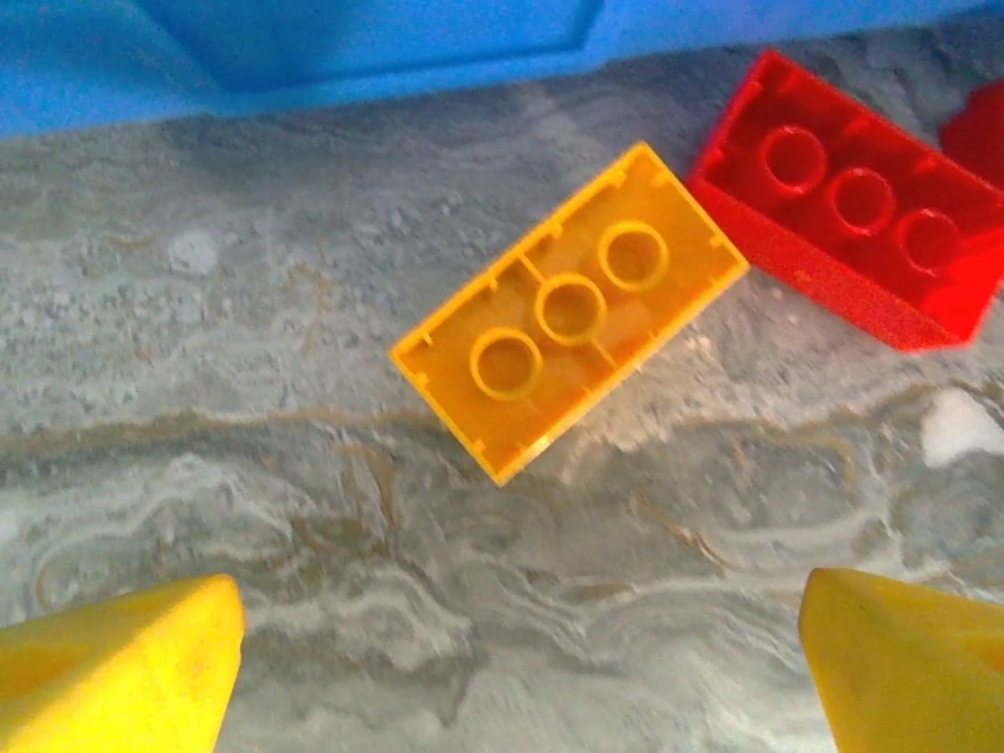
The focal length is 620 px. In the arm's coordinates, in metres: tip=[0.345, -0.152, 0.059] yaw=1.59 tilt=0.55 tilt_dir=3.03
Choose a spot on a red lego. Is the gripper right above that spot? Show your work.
Red lego: pixel (847, 195)
Going straight down, the gripper lands at: (503, 555)
Gap right in the picture ≈ 0.068 m
Gap up in the picture ≈ 0.074 m
Picture right, in the arm's axes = (cos(yaw), sin(yaw)) = (cos(1.59), sin(1.59)) = (-0.019, 1.000)
Picture up, in the arm's axes = (-sin(yaw), cos(yaw)) = (-1.000, -0.019)
Move = gap right × picture right + gap up × picture up = 0.068 × (-0.019, 1.000) + 0.074 × (-1.000, -0.019) = (-0.075, 0.067) m
Target = tip + move = (0.345, -0.152) + (-0.075, 0.067) = (0.270, -0.085) m
Length of the move = √((-0.075)² + 0.067²) = 0.101 m
Lined up (within 0.02 m)? 0.101 ≥ 0.02, so no
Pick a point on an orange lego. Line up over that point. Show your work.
Orange lego: pixel (568, 308)
Going straight down, the gripper lands at: (503, 555)
Gap right in the picture ≈ 0.011 m
Gap up in the picture ≈ 0.050 m
Picture right, in the arm's axes = (cos(yaw), sin(yaw)) = (cos(1.59), sin(1.59)) = (-0.019, 1.000)
Picture up, in the arm's axes = (-sin(yaw), cos(yaw)) = (-1.000, -0.019)
Move = gap right × picture right + gap up × picture up = 0.011 × (-0.019, 1.000) + 0.050 × (-1.000, -0.019) = (-0.050, 0.010) m
Target = tip + move = (0.345, -0.152) + (-0.050, 0.010) = (0.295, -0.142) m
Length of the move = √((-0.050)² + 0.010²) = 0.051 m
Lined up before moving (within 0.02 m)? 0.051 ≥ 0.02, so no
